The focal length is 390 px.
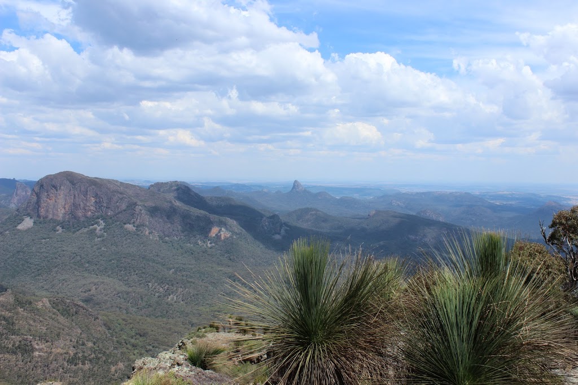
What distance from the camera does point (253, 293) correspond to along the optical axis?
21.3 ft

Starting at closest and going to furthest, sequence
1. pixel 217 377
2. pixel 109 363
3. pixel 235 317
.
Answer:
pixel 217 377
pixel 235 317
pixel 109 363

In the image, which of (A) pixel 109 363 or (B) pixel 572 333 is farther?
(A) pixel 109 363

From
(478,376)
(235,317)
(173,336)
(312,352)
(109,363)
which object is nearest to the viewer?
(478,376)

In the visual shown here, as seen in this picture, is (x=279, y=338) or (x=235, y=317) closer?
(x=279, y=338)

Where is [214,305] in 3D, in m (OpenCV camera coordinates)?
(-13.76, 20.78, 70.88)

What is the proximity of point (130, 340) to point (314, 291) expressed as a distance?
54.0m

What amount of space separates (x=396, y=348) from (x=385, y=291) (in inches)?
37.8

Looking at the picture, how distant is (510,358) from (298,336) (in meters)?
2.74

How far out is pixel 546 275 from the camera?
7750 millimetres

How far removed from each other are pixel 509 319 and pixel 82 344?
50456 millimetres

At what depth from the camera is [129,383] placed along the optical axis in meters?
7.05

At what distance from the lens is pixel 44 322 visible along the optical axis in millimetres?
44844

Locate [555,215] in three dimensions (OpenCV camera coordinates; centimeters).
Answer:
(1049, 91, 1517)

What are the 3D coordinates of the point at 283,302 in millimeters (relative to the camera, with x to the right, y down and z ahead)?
(-84, 1737, 6047)

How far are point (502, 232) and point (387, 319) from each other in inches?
130

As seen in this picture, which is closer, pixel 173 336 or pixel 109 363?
pixel 109 363

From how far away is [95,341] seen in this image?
155 ft

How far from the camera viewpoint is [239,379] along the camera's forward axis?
6574mm

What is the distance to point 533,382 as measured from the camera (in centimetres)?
437

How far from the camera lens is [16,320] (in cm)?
4269

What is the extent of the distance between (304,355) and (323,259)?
55.7 inches

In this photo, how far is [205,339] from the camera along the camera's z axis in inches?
497
